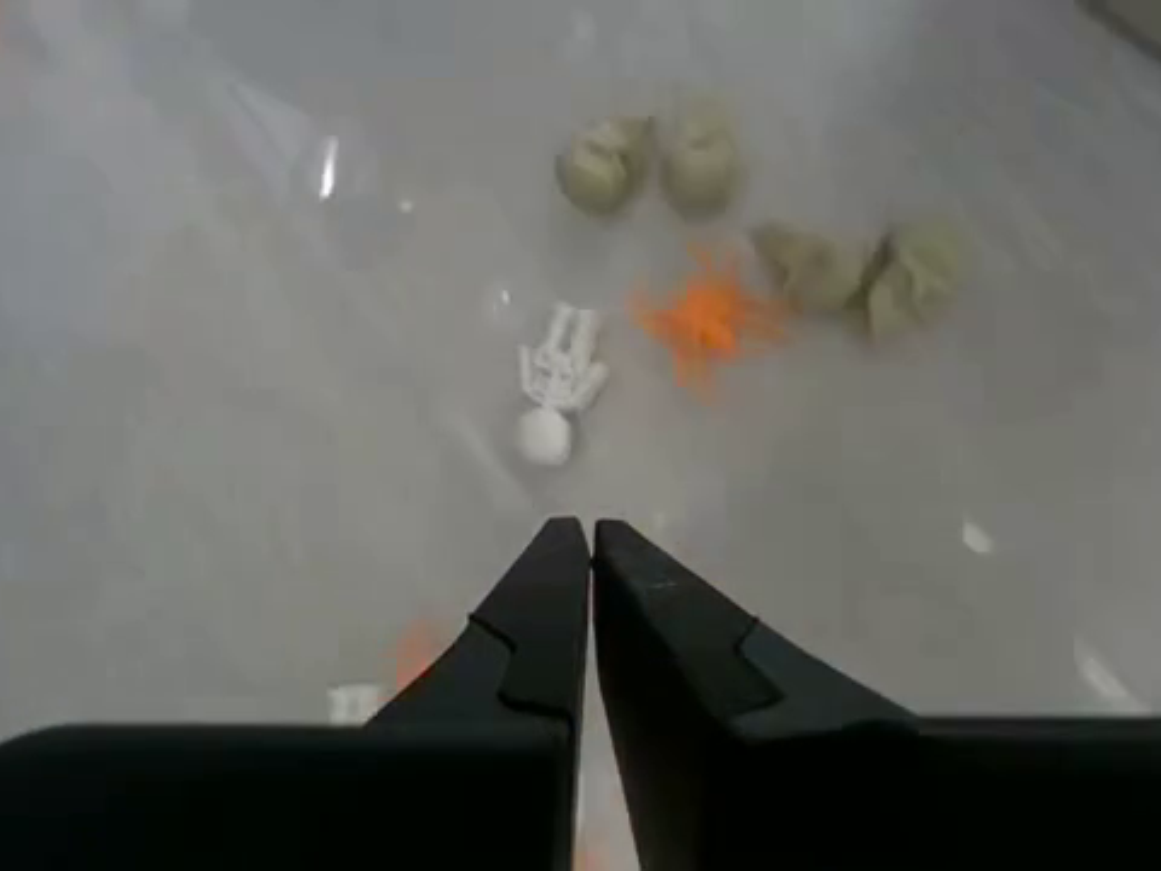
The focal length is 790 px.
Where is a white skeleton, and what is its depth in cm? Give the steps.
Location: (562, 373)
Endpoints: (561, 464), (566, 306)
Apparent size = sqrt((566 - 561)^2 + (464 - 306)^2) = 158 px
Real size: about 3.6 cm
Distance from the camera = focal length * real size / apparent size = 790 * 3.6 / 158 = 18.0 cm
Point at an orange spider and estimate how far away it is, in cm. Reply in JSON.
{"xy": [717, 315], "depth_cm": 16.8}
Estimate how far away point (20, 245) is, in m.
0.231
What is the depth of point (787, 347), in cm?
16.4
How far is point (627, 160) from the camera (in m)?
0.174
